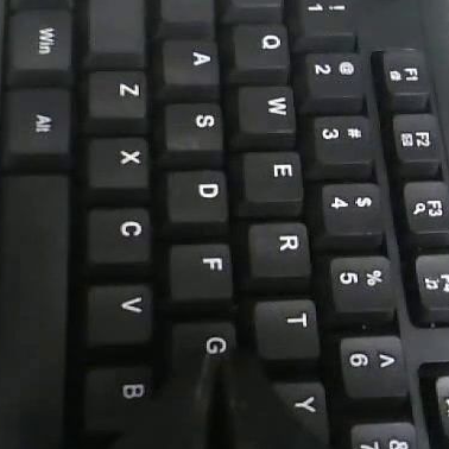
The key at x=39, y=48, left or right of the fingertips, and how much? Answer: Left 1.8 in.
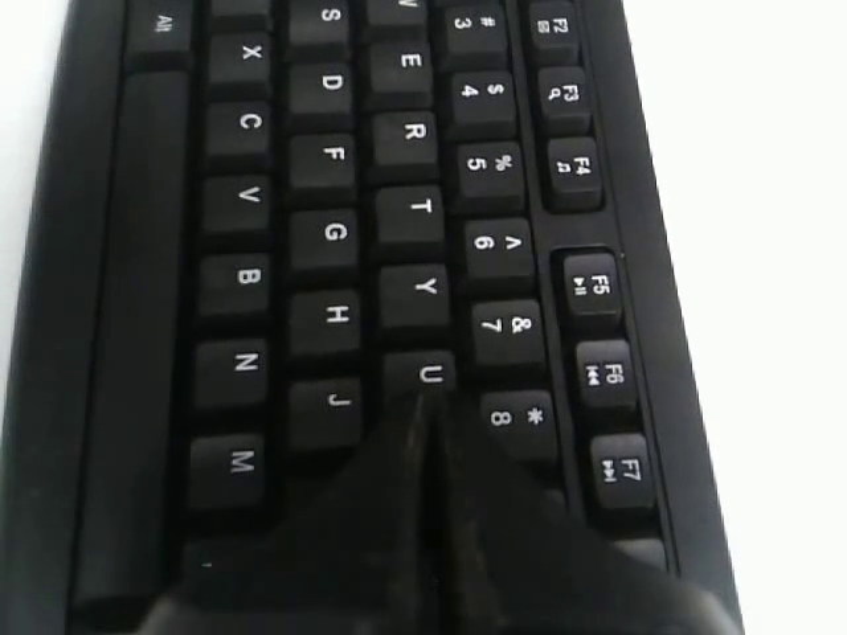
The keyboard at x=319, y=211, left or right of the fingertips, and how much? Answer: Left 0.9 in.
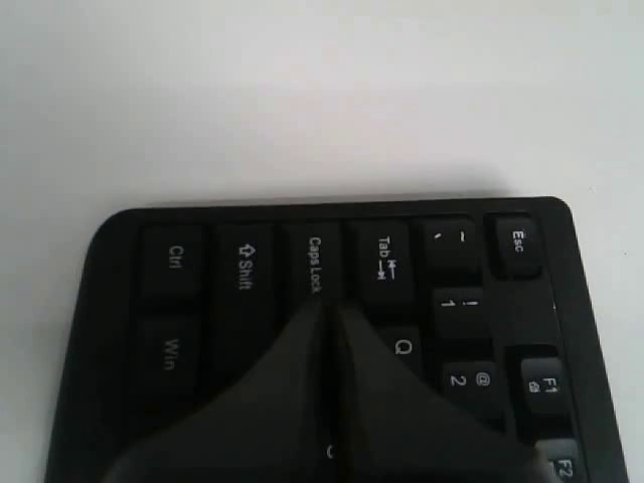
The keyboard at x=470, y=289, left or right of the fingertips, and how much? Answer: Right 1.5 in.
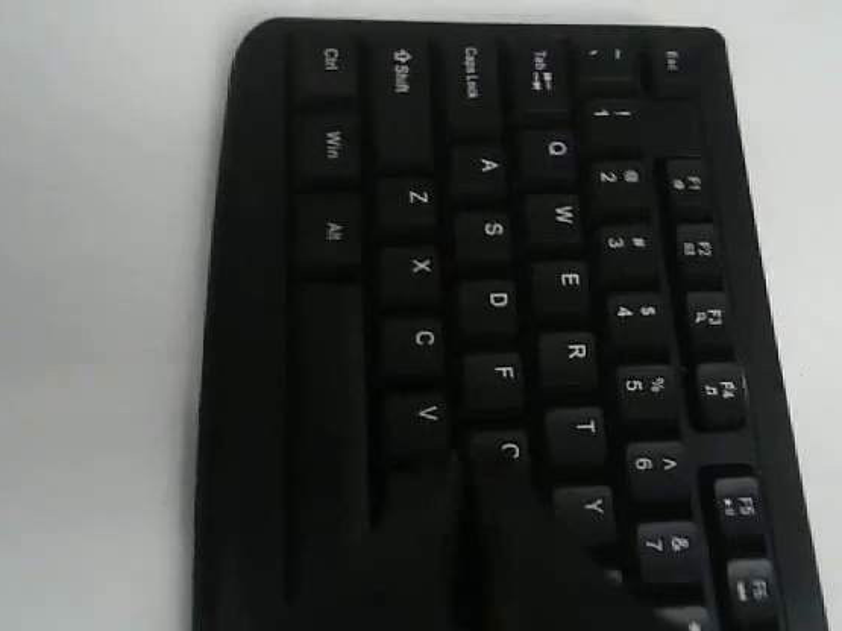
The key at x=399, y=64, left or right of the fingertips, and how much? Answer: Left 0.6 in.
